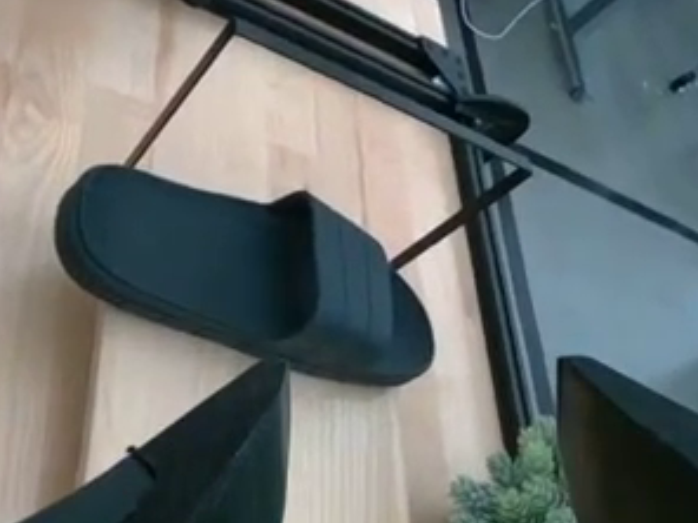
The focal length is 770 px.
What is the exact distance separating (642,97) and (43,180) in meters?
3.320

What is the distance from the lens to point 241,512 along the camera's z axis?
7.6 cm

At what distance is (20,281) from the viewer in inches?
16.64

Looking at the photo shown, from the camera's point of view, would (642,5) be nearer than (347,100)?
No

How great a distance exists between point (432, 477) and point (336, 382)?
0.124 m

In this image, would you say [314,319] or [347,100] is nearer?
[314,319]

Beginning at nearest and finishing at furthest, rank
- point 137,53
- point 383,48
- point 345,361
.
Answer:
point 345,361, point 137,53, point 383,48

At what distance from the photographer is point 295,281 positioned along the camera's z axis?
0.429m

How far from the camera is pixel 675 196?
308.8 centimetres

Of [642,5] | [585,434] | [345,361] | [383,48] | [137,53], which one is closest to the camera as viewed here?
[585,434]

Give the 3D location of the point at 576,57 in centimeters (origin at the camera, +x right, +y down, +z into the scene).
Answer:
(90.2, -80.7, 302.4)

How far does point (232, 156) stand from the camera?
0.562m

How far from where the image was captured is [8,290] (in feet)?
1.368

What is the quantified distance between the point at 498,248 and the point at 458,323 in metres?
0.093

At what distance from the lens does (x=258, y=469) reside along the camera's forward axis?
84 mm

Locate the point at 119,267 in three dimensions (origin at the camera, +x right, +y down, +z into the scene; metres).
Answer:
(-0.111, 0.003, 0.369)

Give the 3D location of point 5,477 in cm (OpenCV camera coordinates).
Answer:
(-16.8, 10.6, 37.3)

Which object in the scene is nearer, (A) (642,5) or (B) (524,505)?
(B) (524,505)

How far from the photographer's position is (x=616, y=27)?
3.543m

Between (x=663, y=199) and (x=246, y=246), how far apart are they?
2.916 metres

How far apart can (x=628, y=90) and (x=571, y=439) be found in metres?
3.489

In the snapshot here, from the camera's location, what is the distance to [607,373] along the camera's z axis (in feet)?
0.317

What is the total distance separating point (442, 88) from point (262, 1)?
0.662 feet
